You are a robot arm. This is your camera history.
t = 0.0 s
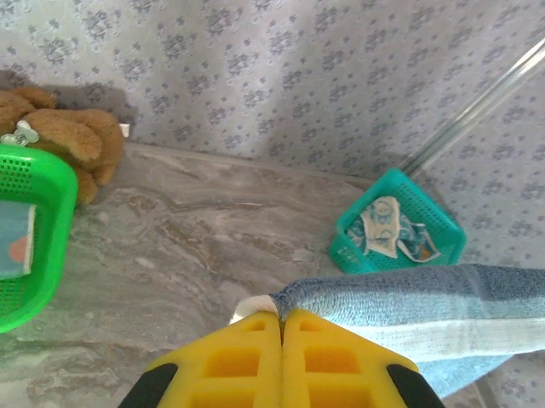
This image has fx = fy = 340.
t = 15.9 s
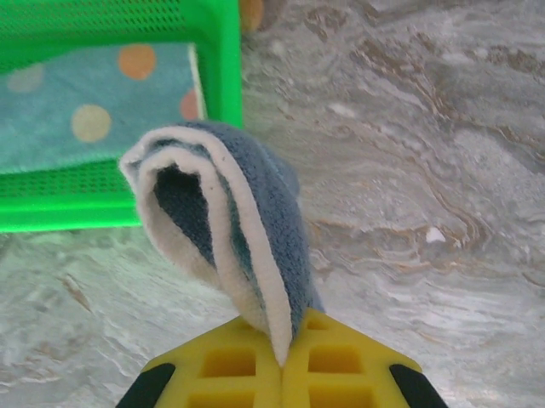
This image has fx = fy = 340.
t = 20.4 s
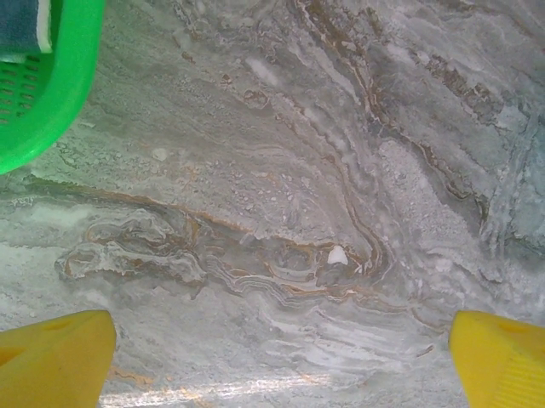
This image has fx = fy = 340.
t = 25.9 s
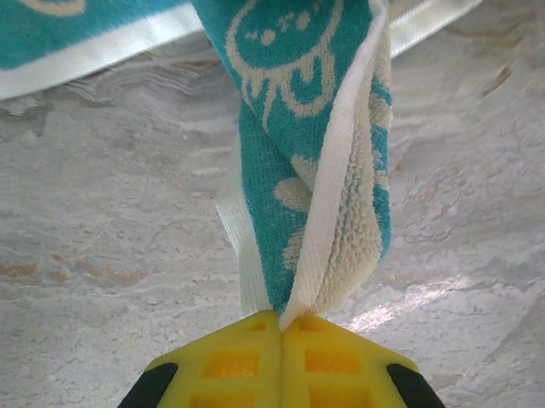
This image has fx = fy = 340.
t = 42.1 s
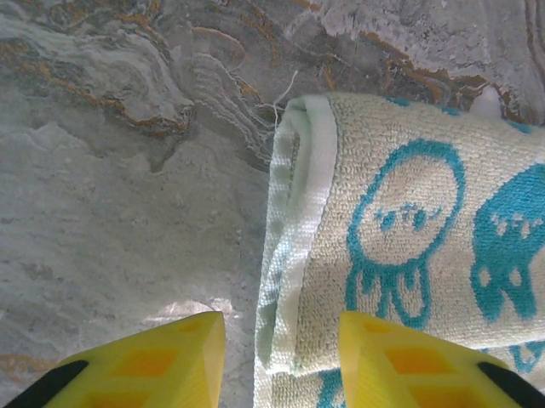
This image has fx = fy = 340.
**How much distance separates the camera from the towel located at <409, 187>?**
10.2 cm

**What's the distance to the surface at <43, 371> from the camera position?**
9.9 cm

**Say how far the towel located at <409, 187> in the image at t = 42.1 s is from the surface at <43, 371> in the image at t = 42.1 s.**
12.4 cm

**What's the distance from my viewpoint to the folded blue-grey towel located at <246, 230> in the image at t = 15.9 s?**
7.0 cm

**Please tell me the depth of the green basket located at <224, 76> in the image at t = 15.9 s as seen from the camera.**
30.3 cm

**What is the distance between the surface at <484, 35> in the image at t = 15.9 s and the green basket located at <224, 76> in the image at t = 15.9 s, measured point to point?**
33.5 cm

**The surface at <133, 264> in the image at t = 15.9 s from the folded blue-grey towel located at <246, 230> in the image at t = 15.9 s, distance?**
34.8 cm

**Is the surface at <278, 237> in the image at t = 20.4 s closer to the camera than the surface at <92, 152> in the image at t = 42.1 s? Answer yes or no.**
no

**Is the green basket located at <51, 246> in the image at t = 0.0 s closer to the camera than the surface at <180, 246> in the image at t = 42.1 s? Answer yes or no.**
no

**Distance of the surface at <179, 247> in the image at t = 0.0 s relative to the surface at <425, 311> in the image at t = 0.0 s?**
55.0 cm

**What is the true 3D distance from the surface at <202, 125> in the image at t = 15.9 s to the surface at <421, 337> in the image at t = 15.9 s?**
37.2 cm

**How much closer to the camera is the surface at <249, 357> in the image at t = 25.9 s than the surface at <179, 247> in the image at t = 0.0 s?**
54.1 cm

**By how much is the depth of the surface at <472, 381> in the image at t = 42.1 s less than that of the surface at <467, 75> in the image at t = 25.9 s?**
12.9 cm

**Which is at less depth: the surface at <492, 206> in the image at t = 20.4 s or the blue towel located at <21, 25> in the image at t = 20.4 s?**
the blue towel located at <21, 25> in the image at t = 20.4 s

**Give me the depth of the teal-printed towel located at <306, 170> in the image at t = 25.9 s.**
10.5 cm

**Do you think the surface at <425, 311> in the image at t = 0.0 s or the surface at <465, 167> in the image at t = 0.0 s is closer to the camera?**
the surface at <425, 311> in the image at t = 0.0 s

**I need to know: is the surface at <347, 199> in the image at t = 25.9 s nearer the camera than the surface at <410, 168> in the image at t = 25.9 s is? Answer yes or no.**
yes

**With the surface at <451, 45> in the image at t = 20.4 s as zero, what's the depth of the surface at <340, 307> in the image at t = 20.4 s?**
-6.1 cm

